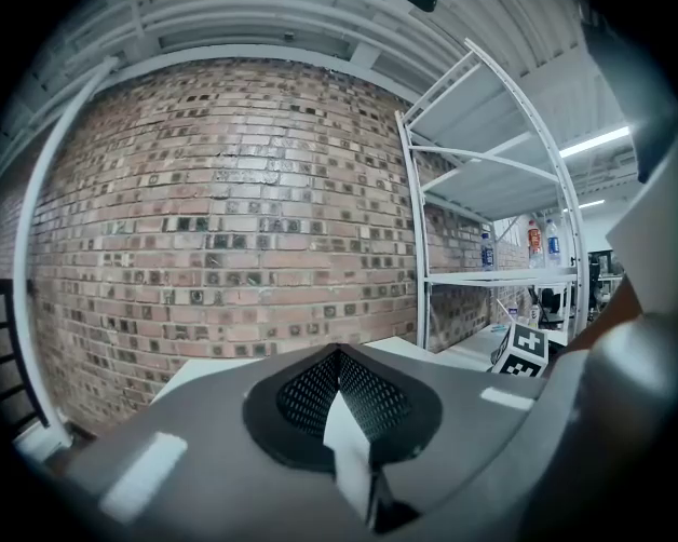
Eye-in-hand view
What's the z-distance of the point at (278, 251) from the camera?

I'd estimate 0.534 meters.

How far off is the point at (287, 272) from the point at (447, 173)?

0.797 meters

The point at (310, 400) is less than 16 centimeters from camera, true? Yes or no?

yes

